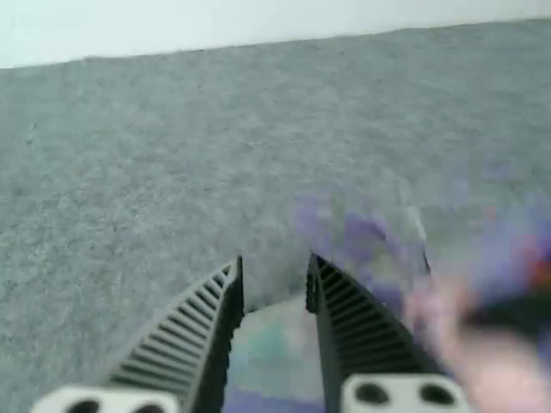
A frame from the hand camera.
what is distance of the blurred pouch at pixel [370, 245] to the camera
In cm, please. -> 32.0 centimeters.
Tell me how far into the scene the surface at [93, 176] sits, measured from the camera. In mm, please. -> 332 millimeters.
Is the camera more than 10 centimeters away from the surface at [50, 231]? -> Yes.
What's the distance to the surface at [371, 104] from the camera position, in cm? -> 37.4 centimeters.
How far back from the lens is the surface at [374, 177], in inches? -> 13.5 inches.
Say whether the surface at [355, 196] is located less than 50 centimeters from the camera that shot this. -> Yes.
